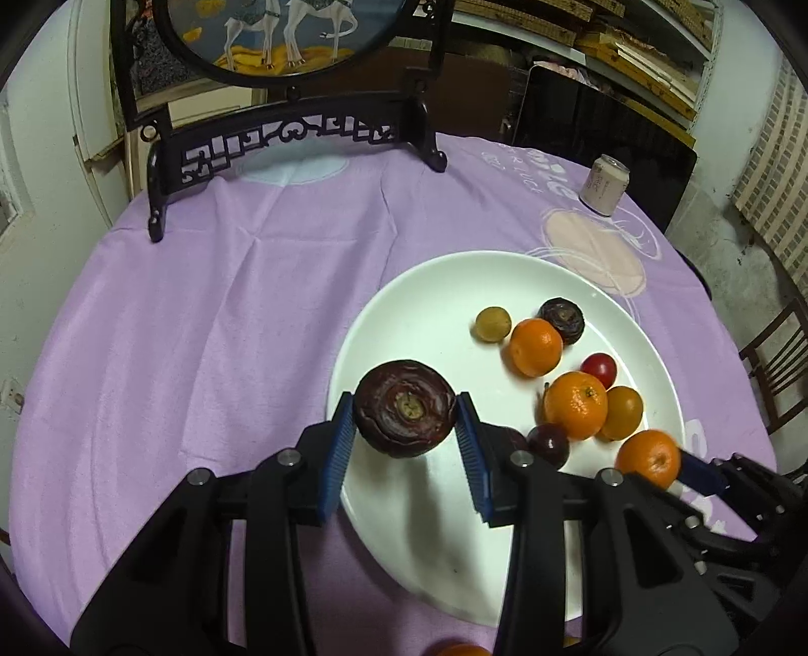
Using a depth slice that isolates whichever of the red tomato @ (599, 365) and the dark brown fruit @ (405, 408) is nearer, would the slice contain the dark brown fruit @ (405, 408)? yes
Which way do you tap the red tomato @ (599, 365), right or left in this view, to close the gap between it and the dark brown fruit @ (405, 408)? left
A robot reported the red tomato @ (599, 365) as the more distant object compared with the dark brown fruit @ (405, 408). Was that report accurate? yes
If you traced a finger across the picture starting from its left side, would it hit the dark brown fruit @ (405, 408) after the red tomato @ (599, 365)? no
